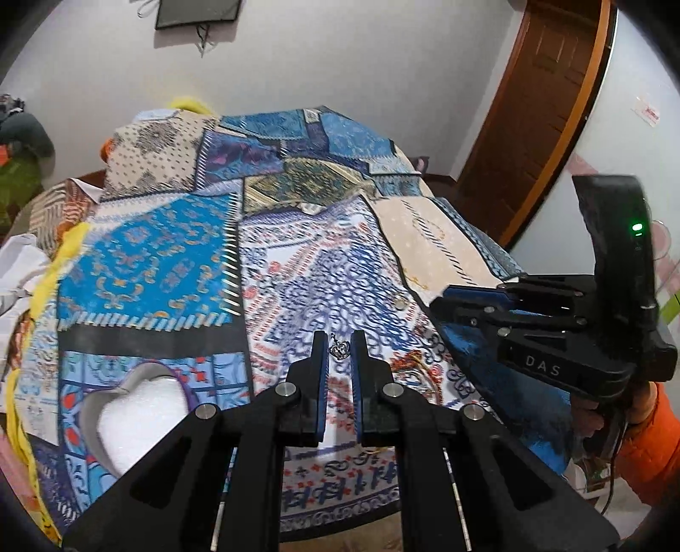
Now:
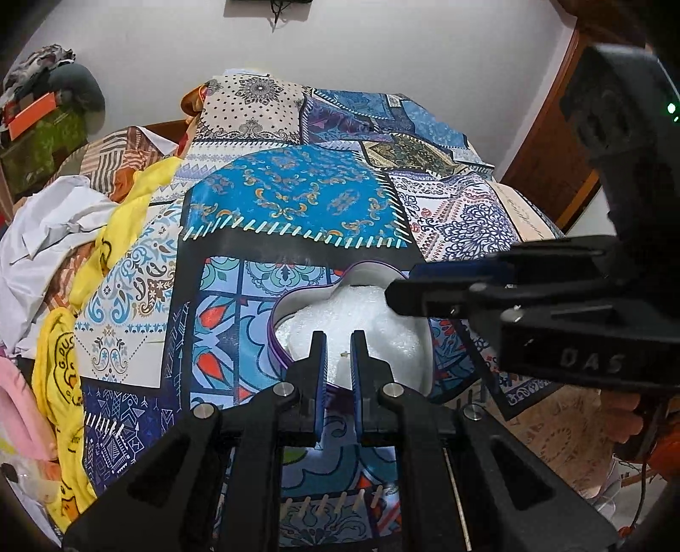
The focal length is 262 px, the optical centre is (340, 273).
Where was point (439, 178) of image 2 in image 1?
[313, 214]
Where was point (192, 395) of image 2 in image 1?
[66, 456]
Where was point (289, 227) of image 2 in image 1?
[118, 317]
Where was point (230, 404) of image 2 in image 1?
[84, 467]
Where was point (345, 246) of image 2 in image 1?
[167, 330]
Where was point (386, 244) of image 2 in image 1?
[205, 323]
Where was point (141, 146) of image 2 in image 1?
[78, 197]
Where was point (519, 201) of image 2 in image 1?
[436, 214]
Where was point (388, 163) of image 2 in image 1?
[267, 201]
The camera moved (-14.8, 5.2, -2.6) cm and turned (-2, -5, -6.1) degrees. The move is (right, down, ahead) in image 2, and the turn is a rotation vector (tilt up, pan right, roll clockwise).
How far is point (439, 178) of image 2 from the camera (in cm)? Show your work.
In image 1: (313, 214)
Lens distortion: too large to triangulate
Depth by eye: about 36.7 cm
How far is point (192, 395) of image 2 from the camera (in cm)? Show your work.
In image 1: (66, 456)
Lens distortion: too large to triangulate
Depth by eye: about 12.6 cm
